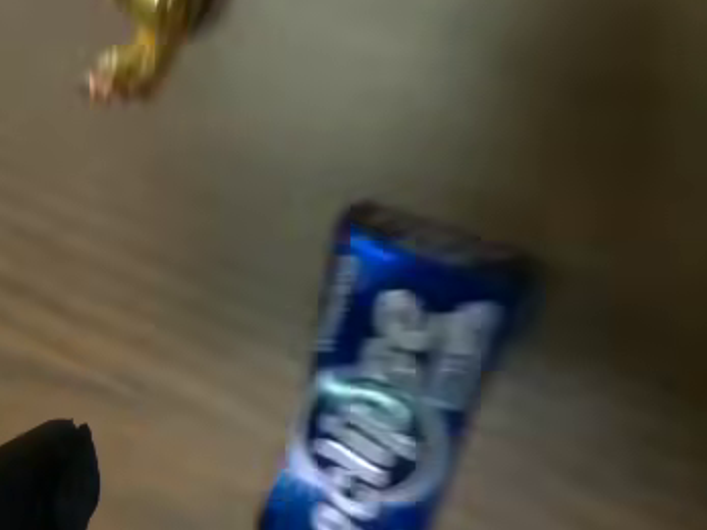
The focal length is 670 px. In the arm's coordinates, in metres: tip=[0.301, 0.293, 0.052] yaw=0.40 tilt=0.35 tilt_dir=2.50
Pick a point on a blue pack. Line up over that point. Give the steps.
Blue pack: pixel (426, 288)
Spot straight below the gripper: (459, 312)
Error right in the picture ≈ -0.008 m
Error up in the picture ≈ 0.005 m
Picture right, in the arm's axes = (cos(yaw), sin(yaw)) = (cos(0.40), sin(0.40)) = (0.921, 0.389)
Picture up, in the arm's axes = (-sin(yaw), cos(yaw)) = (-0.389, 0.921)
Move = error right × picture right + error up × picture up = -0.008 × (0.921, 0.389) + 0.005 × (-0.389, 0.921) = (-0.009, 0.001) m
Goal = tip + move = (0.301, 0.293) + (-0.009, 0.001) = (0.292, 0.294) m
Length of the move = √((-0.009)² + 0.001²) = 0.009 m
Lined up to begin with (within 0.02 m)? 0.009 < 0.02, so yes
